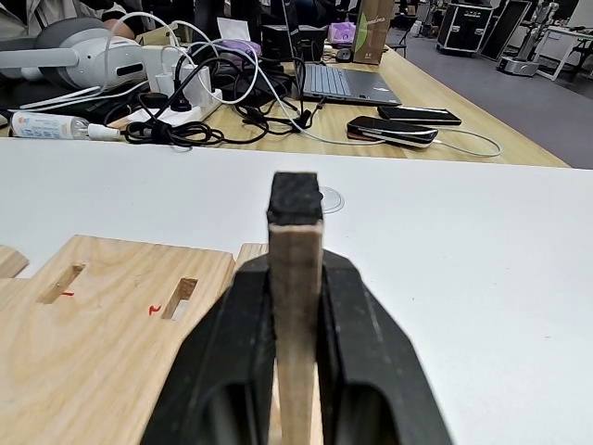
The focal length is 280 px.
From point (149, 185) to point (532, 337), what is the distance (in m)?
0.42

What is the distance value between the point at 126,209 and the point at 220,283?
176 millimetres

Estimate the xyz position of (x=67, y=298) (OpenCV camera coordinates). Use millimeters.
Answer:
(-161, 42, 198)

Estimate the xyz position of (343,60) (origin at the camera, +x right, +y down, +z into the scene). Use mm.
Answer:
(179, -677, 1071)

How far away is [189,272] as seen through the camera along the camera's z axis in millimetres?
225

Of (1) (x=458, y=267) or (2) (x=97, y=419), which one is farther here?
(1) (x=458, y=267)

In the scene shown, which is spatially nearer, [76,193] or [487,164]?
[76,193]

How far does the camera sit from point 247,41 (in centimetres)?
89.1

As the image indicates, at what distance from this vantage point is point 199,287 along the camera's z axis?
214mm

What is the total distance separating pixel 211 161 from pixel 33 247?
0.22 metres

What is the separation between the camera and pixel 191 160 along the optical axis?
15.89 inches

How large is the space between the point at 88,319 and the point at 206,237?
12.5 cm

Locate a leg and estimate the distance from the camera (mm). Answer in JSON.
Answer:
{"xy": [295, 243], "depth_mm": 65}

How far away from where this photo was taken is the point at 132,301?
0.655 ft

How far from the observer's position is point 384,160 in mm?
448

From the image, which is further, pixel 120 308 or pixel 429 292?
pixel 429 292

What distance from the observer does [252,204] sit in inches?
13.36

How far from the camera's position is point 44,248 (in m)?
0.26
